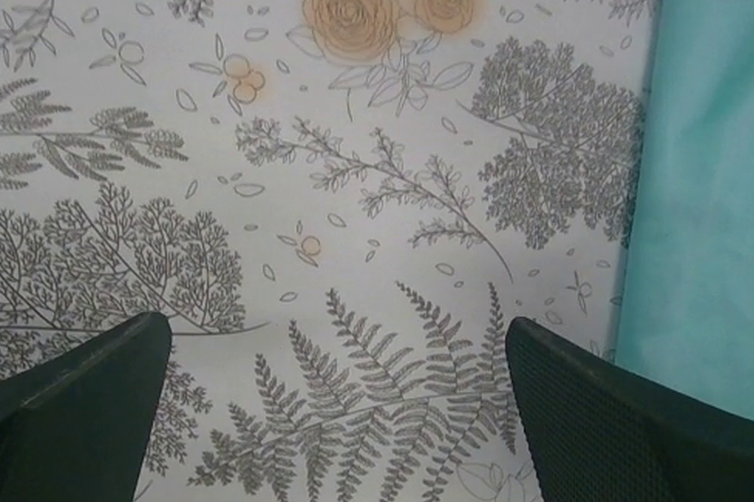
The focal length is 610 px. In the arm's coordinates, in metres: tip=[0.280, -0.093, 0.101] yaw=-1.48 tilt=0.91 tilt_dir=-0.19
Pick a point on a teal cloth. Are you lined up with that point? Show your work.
Teal cloth: at (733, 320)
Where the gripper would land if it went straight down: (260, 299)
Gap right in the image ≈ 0.236 m
Gap up in the image ≈ -0.017 m
Image right, in the arm's axes = (cos(yaw), sin(yaw)) = (cos(-1.48), sin(-1.48)) = (0.091, -0.996)
Image up, in the arm's axes = (-sin(yaw), cos(yaw)) = (0.996, 0.091)
Move = gap right * image right + gap up * image up = 0.236 * (0.091, -0.996) + (-0.017) * (0.996, 0.091) = (0.005, -0.237) m
Goal = tip + move = (0.280, -0.093) + (0.005, -0.237) = (0.285, -0.330) m
Length of the move = sqrt(0.005^2 + (-0.237)^2) = 0.237 m
Lined up (within 0.02 m)? 0.237 >= 0.02, so no
